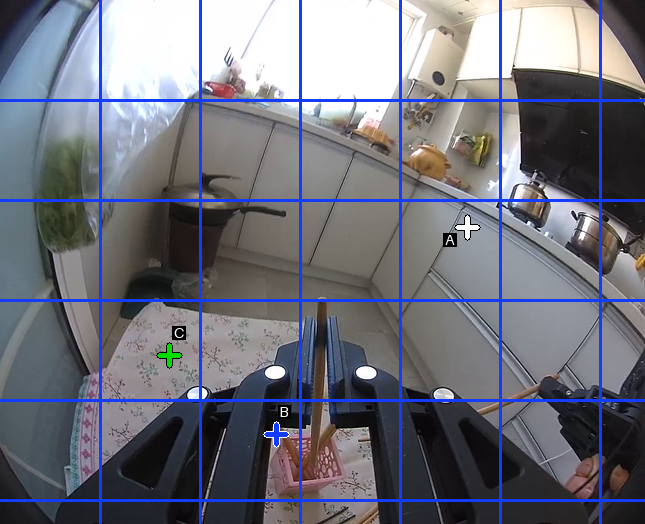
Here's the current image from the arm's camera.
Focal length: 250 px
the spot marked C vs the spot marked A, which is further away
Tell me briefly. The spot marked A is the farther one.
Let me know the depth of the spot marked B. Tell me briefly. 0.349 m, roughly.
